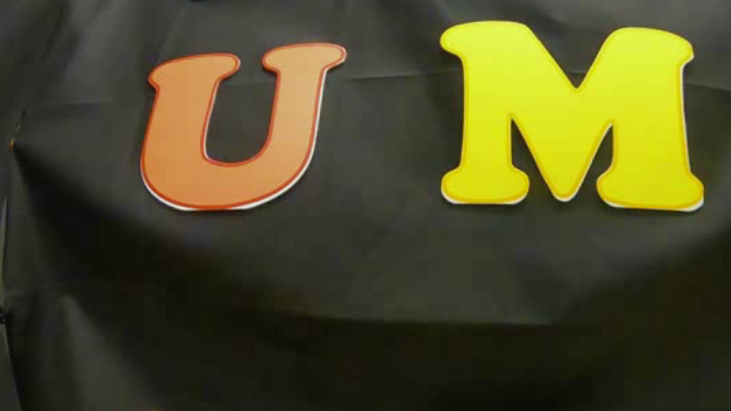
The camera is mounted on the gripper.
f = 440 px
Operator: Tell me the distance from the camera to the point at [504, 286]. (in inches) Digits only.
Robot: 20.3
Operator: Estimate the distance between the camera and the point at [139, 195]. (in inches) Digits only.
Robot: 23.8
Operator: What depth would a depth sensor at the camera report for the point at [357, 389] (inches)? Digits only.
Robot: 21.7
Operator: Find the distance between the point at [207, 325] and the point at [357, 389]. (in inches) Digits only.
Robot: 9.6
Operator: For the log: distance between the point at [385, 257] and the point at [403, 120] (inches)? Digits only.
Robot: 8.4
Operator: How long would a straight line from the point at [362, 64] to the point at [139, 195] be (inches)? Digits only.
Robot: 15.3
